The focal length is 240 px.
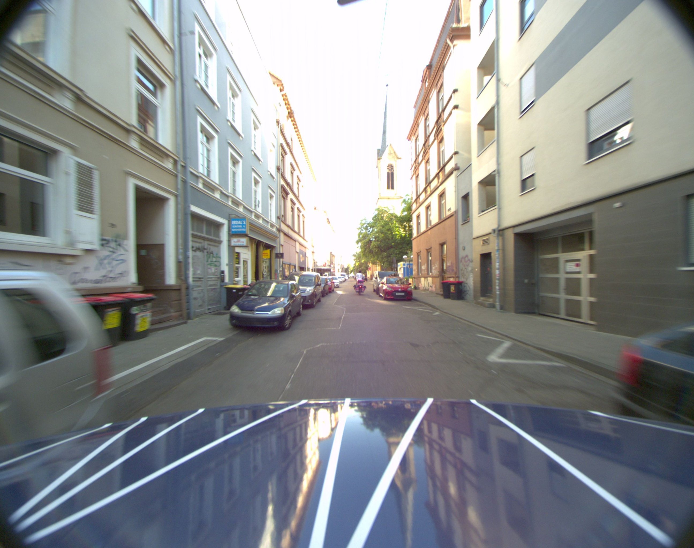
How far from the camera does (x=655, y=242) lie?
16.3 ft

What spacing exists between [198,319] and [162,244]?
2.93 metres

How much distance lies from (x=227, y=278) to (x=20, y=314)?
996 centimetres

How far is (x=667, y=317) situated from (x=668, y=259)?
1.14 metres

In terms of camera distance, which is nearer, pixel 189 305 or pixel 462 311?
pixel 189 305

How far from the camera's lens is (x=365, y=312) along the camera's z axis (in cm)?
1054

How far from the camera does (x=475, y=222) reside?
40.0ft

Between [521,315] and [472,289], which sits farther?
[472,289]

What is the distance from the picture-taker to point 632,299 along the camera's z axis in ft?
17.7

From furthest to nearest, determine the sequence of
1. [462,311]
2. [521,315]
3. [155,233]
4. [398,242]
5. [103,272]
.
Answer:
[398,242]
[462,311]
[521,315]
[155,233]
[103,272]

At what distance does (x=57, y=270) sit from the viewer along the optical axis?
4628 millimetres

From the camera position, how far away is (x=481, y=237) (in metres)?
11.6

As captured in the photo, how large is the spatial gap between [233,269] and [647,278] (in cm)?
1319

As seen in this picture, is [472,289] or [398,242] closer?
[472,289]

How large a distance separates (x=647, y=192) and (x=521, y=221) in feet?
12.5

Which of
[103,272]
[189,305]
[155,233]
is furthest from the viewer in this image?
[189,305]

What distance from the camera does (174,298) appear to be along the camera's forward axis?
24.8ft

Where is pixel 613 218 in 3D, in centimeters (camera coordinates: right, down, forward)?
(627, -139, 577)

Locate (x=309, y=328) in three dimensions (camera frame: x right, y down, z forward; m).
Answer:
(-1.27, 1.66, 7.87)

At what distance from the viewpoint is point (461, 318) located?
936cm

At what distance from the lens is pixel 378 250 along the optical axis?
125 ft

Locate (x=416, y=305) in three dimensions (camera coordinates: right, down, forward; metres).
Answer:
(3.70, 1.57, 13.20)

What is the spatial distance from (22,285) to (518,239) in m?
13.2
